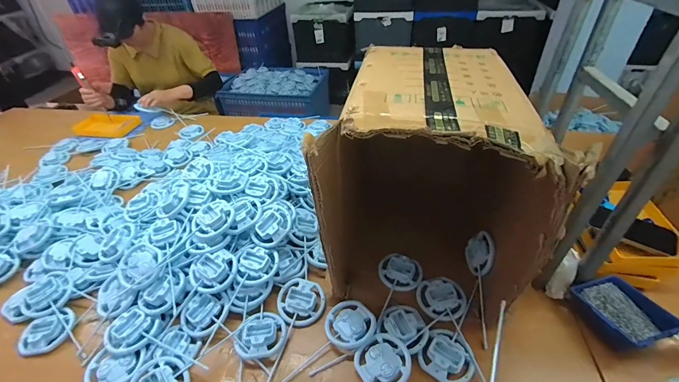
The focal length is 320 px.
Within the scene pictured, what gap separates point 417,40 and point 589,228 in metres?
2.131

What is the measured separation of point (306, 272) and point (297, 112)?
6.387 ft

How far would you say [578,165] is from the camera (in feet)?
1.349

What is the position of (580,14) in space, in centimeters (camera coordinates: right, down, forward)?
(48.2, -35.3, 63.5)

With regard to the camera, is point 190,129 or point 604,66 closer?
point 604,66

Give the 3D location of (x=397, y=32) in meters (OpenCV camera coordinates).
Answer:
(0.452, -1.239, 2.484)

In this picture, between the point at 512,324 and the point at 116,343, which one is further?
the point at 512,324

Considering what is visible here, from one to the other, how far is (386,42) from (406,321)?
241.9 centimetres

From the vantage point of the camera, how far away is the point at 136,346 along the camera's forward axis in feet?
2.161

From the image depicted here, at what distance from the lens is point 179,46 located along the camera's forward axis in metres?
1.556

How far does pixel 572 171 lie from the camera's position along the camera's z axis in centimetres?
41.5

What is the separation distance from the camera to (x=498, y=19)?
7.138 feet

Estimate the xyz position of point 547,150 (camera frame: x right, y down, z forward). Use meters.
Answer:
(0.280, -0.055, 0.426)

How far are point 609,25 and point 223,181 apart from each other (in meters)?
0.905

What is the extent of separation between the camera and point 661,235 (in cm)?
66.2

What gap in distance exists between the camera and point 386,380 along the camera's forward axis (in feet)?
1.901

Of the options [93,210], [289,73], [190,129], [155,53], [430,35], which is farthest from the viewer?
[289,73]

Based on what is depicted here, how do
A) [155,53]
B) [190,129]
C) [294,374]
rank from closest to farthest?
1. [294,374]
2. [190,129]
3. [155,53]

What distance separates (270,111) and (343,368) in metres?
2.307

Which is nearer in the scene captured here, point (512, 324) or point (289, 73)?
point (512, 324)

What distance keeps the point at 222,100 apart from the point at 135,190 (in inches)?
68.21

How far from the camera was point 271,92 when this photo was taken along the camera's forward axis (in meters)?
2.542

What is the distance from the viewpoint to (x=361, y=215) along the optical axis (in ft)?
3.396
